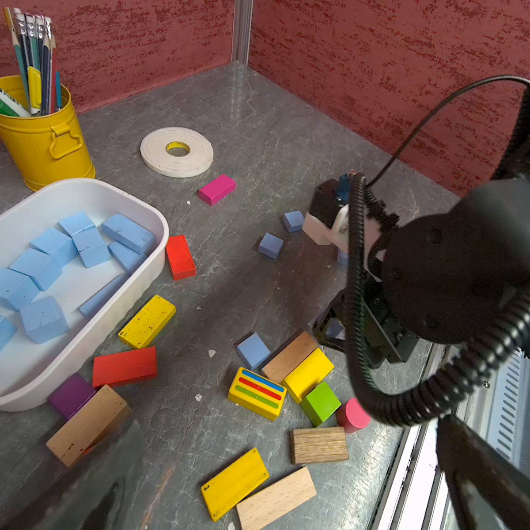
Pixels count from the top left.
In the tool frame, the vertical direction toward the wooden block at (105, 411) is down.
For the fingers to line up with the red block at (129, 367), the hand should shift 17 centimetres to the left.
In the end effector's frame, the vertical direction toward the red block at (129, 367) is down.
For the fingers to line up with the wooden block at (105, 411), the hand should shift 17 centimetres to the left.
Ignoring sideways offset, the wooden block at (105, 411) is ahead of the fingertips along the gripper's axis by 13 centimetres.
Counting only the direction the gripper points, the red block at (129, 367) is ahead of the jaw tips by 17 centimetres.
